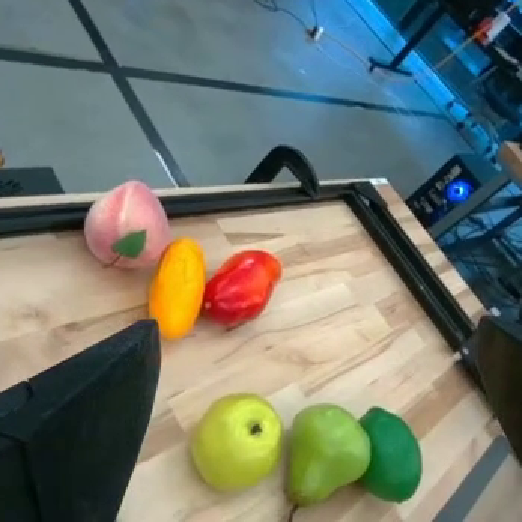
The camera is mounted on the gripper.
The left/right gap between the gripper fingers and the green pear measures 1.4 in to the right.
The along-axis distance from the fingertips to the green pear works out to 10.0 in.
